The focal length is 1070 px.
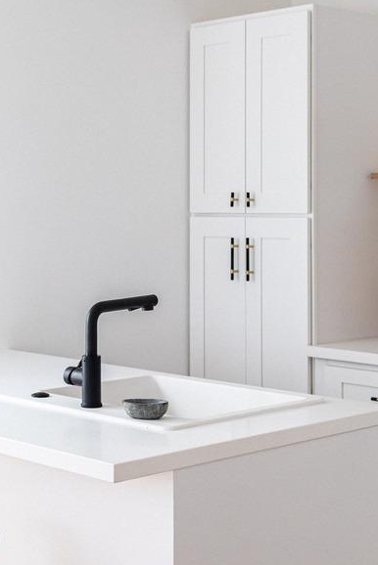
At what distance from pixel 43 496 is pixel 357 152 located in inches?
82.4

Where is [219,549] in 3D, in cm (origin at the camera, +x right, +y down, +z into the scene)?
(6, 52, 211)

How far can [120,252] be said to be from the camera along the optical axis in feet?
13.0

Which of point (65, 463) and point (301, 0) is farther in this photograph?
point (301, 0)

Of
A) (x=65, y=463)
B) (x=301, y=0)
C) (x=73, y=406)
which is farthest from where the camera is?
(x=301, y=0)

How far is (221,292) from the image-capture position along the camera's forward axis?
162 inches

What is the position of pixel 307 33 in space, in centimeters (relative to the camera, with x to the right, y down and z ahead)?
(42, -88, 373)

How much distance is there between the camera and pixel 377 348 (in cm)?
379

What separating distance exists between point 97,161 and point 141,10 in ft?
2.06

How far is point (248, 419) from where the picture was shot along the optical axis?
236 cm

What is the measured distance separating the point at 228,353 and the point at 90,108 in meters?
1.07

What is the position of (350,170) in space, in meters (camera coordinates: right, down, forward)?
(0.59, -0.41, 3.93)

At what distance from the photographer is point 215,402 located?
281cm

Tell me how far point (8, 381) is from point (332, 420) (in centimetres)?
99

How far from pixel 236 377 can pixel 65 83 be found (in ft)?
4.23

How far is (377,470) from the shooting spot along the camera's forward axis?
248cm

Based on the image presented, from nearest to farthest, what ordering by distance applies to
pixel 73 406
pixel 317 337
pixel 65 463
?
pixel 65 463, pixel 73 406, pixel 317 337

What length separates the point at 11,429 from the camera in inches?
89.2

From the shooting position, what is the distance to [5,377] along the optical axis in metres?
2.99

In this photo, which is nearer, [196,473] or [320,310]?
[196,473]

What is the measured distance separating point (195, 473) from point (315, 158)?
76.9 inches

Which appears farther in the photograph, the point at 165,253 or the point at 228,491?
the point at 165,253

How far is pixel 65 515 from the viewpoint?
90.5 inches
